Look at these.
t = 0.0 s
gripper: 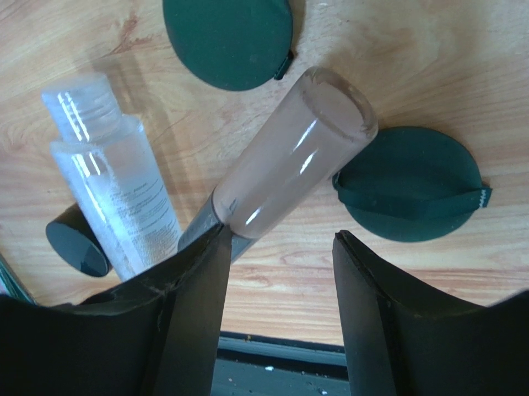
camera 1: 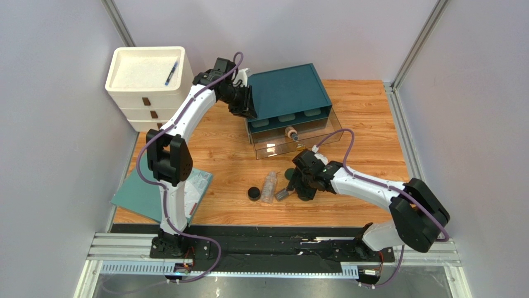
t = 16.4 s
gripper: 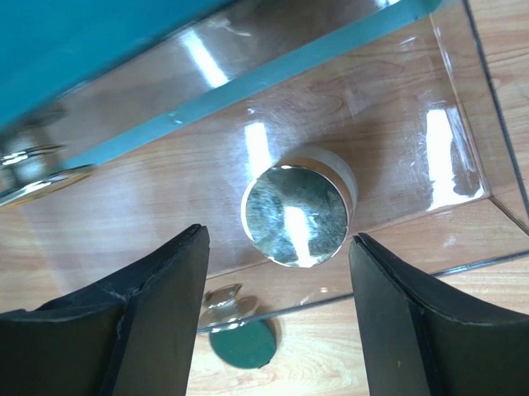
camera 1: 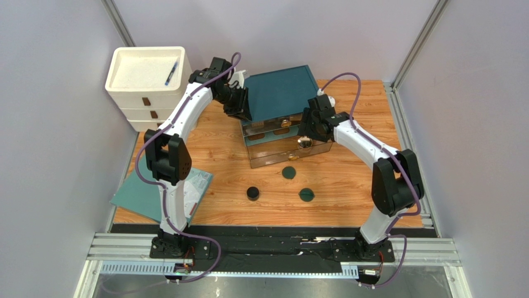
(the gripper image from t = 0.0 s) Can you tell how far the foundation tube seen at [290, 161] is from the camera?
Around 4.7 inches
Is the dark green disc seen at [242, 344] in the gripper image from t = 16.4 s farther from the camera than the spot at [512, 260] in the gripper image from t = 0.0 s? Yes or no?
Yes
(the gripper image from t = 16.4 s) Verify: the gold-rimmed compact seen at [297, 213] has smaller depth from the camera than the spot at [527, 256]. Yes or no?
Yes
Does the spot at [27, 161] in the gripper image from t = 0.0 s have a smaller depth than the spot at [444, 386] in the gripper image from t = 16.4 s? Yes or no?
No
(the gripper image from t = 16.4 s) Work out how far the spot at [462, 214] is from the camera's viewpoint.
Around 8.6 inches
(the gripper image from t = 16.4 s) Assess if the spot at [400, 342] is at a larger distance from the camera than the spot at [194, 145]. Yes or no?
No
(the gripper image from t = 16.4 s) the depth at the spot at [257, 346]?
Around 10.7 inches
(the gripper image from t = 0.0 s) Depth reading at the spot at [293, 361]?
Around 10.4 inches
